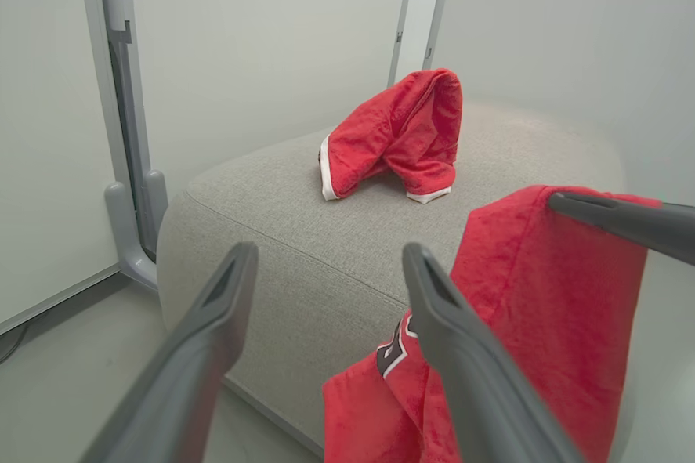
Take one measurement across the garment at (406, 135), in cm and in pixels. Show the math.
True size ≈ 15.1 cm
Edges: (331, 132), (457, 137)
Apparent size = √((457 - 331)² + (137 - 132)²) = 126 px
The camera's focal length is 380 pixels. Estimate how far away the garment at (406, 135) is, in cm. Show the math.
Distance from the camera = focal length · true size / apparent size = 380 · 15.1 / 126 = 45.5 cm
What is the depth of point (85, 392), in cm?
58.3
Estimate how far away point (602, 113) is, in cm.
118.6
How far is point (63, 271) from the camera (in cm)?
64.4
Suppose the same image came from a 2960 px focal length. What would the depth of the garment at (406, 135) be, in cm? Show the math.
Distance from the camera = focal length · true size / apparent size = 2960 · 15.1 / 126 = 354.7 cm
